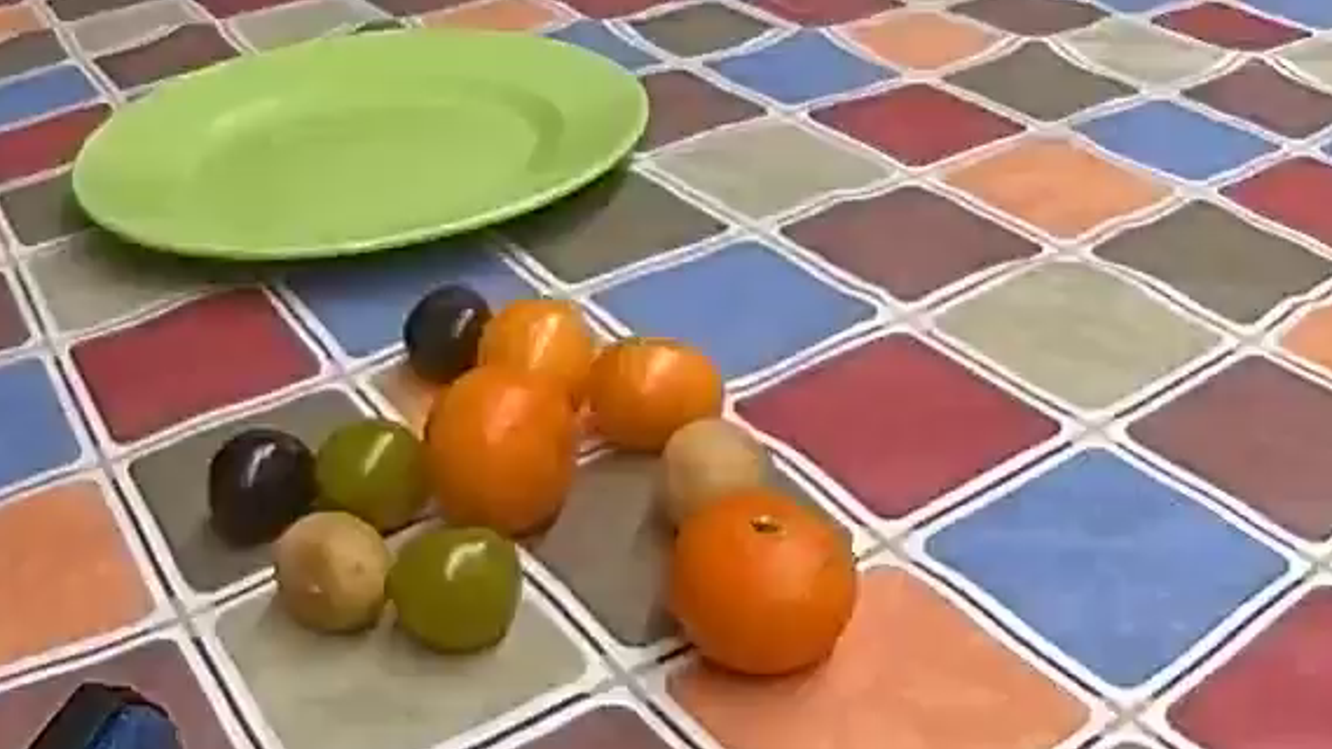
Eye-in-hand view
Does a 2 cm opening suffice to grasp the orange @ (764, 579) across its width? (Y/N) N
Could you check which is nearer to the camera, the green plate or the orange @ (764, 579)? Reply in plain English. The orange, it seems.
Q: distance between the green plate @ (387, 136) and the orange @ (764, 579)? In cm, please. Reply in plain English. approx 32.9 cm
